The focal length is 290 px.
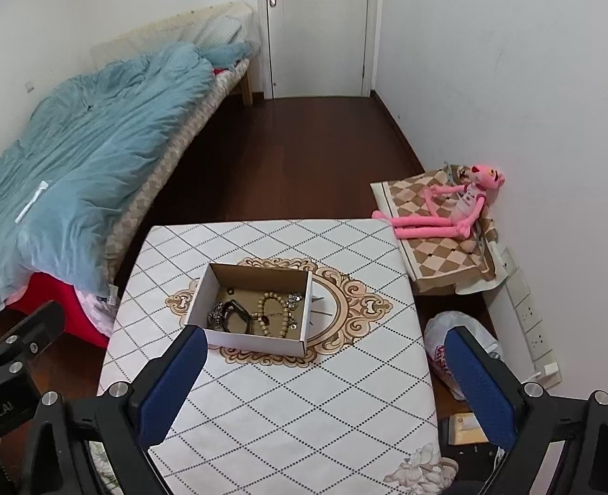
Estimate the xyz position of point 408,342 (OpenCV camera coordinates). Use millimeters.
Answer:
(168, 156, 427)

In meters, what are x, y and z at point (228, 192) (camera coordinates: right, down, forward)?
(-0.390, -0.281, 1.424)

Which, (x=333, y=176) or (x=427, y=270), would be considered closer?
(x=427, y=270)

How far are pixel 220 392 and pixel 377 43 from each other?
8.215 feet

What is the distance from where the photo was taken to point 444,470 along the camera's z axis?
0.287 m

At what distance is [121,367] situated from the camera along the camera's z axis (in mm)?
406

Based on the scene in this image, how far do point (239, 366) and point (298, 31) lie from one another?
236.3 cm

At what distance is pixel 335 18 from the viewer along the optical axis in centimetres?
171.7

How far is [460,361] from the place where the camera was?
9.0cm

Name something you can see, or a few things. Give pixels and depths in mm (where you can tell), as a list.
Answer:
- plastic bag (436, 335): 761 mm
- cardboard box (253, 339): 388 mm
- bench (280, 418): 362 mm
- jewelry (258, 309): 477 mm
- pink plush toy (457, 204)

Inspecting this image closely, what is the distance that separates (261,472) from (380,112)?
7.579 ft

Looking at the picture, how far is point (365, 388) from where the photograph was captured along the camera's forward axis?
0.386m

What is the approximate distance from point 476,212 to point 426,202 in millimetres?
227

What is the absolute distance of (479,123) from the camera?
2.591ft

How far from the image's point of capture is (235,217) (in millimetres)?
1301

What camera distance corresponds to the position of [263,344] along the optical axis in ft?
1.306

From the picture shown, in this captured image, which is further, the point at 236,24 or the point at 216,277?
the point at 236,24
